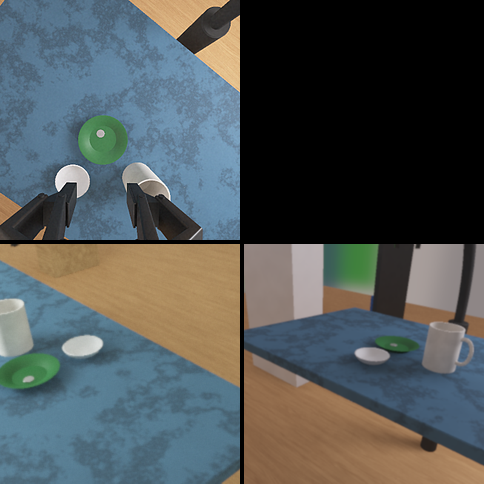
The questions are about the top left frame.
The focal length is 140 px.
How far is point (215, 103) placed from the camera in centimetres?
47.5

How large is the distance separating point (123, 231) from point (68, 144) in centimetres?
31.4

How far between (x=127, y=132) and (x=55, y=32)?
35.4 centimetres

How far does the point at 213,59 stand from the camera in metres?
1.246

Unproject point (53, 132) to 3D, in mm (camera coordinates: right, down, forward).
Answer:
(-193, 35, 402)

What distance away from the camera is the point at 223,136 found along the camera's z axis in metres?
0.483

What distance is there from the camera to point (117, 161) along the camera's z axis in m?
0.433

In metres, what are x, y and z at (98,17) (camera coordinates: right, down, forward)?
(-0.064, -0.296, 0.412)

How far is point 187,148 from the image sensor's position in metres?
0.466

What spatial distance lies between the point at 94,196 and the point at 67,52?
1.412 ft

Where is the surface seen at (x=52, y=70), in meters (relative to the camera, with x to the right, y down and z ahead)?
(-0.195, -0.142, 0.396)

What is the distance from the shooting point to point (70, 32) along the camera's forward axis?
1.315 ft

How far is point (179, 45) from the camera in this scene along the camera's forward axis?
1.482ft

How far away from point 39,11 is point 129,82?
1.056 ft

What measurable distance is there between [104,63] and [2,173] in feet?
1.425

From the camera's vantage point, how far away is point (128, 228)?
0.445 meters

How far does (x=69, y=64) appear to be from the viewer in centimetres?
40.3
